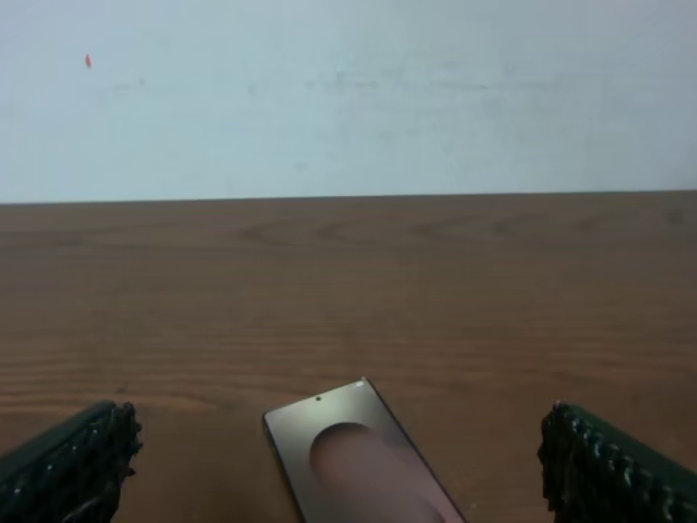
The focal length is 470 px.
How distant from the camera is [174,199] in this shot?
59.2 centimetres

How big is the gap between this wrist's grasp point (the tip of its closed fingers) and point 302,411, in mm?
213

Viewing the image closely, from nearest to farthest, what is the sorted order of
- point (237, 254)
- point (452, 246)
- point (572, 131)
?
point (237, 254) → point (452, 246) → point (572, 131)

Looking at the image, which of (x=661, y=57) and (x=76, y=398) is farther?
(x=661, y=57)

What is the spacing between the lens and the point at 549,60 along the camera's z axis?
0.575 metres

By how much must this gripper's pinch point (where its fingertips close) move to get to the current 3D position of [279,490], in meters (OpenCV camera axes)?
(-0.036, 0.094, 0.166)

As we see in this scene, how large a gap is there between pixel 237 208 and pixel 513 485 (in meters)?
0.430

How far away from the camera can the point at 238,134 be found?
0.562 meters

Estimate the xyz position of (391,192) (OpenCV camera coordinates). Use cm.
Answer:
(5.6, -9.2, 63.0)

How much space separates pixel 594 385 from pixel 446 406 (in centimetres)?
11.2

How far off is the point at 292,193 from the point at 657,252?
42.7 centimetres

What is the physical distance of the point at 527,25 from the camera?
0.551m

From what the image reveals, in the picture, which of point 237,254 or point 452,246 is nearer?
point 237,254

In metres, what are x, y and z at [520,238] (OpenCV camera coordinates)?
(0.193, -0.025, 0.533)

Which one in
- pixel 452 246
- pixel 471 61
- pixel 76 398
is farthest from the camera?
pixel 471 61

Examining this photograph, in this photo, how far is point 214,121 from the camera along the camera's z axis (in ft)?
1.805

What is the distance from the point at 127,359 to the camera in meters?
0.345

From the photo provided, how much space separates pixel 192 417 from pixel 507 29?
530 mm

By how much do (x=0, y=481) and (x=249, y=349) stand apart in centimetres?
30.1

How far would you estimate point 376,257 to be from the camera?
19.14 inches

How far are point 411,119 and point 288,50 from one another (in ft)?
0.555

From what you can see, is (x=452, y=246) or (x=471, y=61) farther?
(x=471, y=61)

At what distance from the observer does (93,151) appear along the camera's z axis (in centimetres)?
54.8

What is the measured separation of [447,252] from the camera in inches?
19.71

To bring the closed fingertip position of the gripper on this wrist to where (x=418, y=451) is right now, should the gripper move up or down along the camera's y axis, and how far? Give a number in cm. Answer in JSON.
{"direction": "down", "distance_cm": 8.2}

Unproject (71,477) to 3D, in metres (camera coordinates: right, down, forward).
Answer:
(-0.045, 0.035, 0.076)

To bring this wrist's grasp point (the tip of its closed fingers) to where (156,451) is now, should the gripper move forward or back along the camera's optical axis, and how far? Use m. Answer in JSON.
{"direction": "forward", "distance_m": 0.184}
